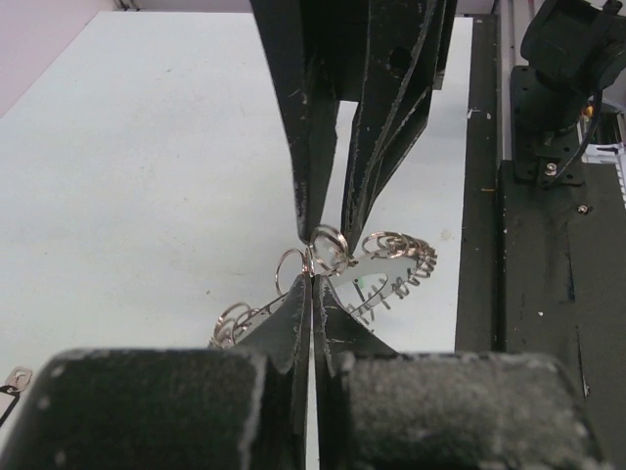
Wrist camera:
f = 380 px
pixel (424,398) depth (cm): 3.2
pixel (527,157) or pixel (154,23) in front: pixel (527,157)
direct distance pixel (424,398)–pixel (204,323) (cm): 37.8
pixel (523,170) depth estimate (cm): 42.6
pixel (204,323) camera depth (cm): 38.3
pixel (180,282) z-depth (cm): 41.1
